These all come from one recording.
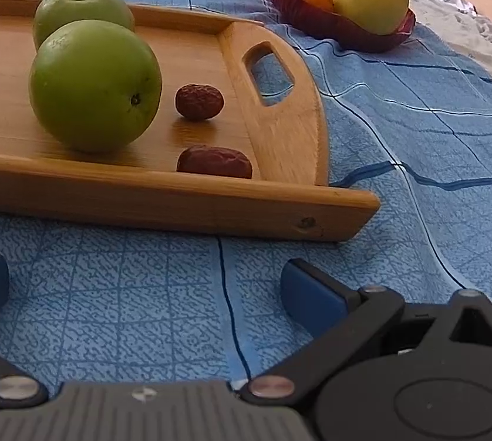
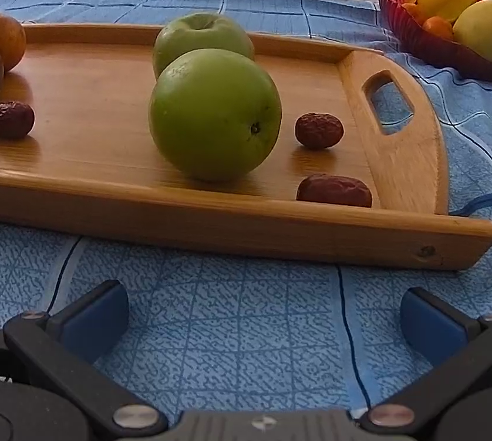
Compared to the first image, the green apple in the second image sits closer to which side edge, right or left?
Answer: Right
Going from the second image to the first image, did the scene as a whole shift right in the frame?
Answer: No
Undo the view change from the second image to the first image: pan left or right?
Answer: Left
